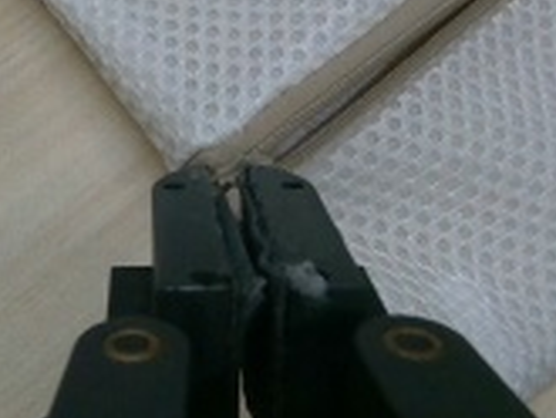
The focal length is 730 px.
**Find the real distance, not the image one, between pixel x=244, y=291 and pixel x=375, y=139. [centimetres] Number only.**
6.6

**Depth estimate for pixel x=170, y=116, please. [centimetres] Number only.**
14.5

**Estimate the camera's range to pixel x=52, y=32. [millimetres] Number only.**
150

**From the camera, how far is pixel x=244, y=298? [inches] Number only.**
3.3

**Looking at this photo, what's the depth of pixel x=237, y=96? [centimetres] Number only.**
14.2

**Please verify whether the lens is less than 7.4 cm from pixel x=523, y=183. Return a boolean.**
false

